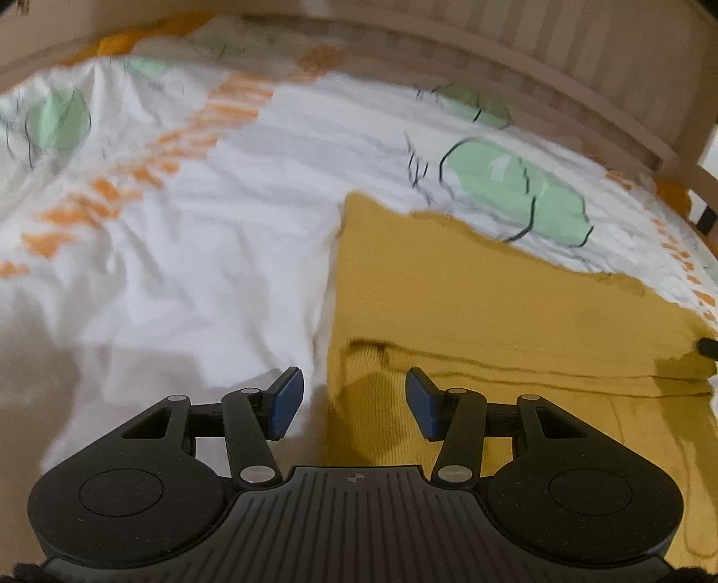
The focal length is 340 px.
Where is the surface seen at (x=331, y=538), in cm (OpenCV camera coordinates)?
(-0.4, 3.9, 4.4)

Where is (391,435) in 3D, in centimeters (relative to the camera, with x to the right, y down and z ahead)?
(1.6, 6.2, 14.3)

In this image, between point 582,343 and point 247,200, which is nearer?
point 582,343

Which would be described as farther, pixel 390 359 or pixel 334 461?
pixel 390 359

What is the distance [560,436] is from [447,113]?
2.322ft

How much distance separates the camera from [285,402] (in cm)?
11.0

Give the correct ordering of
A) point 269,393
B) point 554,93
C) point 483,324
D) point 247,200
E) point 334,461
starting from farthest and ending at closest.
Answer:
1. point 554,93
2. point 247,200
3. point 483,324
4. point 334,461
5. point 269,393

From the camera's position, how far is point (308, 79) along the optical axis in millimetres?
608

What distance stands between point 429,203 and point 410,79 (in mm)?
649

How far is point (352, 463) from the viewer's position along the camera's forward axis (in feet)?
0.427

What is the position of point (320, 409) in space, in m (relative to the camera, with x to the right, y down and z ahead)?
(-0.016, 0.051, 0.148)

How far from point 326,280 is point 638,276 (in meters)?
0.407

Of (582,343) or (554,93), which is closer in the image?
(582,343)

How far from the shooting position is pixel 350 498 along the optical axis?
54mm

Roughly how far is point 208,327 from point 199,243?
0.239ft

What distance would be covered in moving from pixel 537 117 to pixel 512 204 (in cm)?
69.5

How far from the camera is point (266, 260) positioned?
0.212m

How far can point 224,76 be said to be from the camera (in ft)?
1.420

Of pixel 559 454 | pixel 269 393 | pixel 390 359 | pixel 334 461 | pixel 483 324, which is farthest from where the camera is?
pixel 483 324

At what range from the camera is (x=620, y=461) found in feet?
0.171

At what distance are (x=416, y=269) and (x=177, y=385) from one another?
0.164 metres

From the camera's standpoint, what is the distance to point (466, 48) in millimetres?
801

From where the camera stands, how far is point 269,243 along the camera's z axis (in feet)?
0.730
